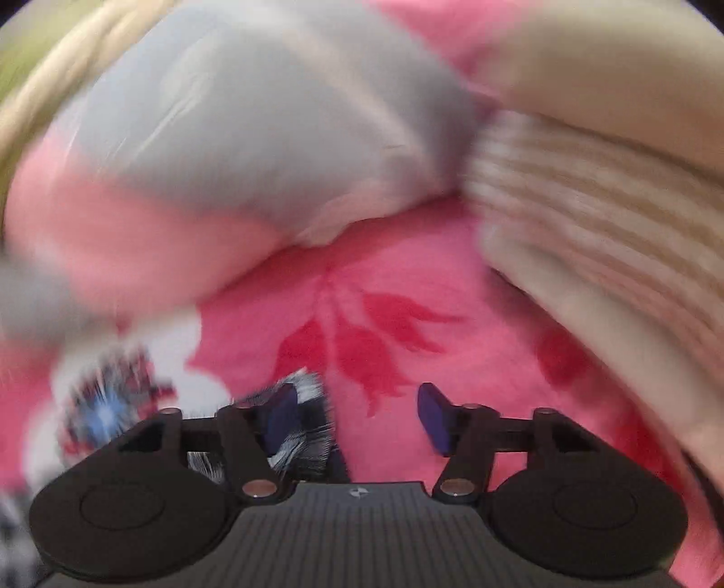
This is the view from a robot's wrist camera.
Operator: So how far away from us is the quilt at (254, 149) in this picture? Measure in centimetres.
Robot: Around 20.5 cm.
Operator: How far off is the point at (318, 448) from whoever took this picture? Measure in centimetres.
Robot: Around 15.9 cm.
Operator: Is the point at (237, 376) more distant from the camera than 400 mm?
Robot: Nope.
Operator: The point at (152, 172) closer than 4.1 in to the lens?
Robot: Nope.
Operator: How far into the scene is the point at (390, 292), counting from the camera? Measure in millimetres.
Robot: Around 252 mm.
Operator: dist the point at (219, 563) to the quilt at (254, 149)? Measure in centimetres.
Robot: Around 22.9 cm.
